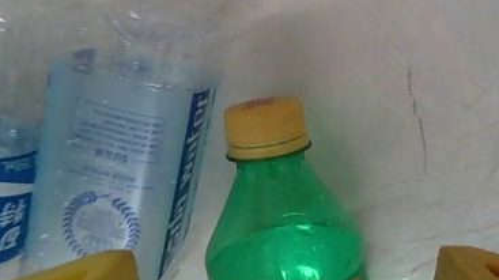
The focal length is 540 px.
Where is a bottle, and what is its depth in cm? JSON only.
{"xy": [284, 258], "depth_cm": 18.2}
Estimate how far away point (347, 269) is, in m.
0.19
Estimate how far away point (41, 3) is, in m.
0.24
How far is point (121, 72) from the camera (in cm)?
18.3
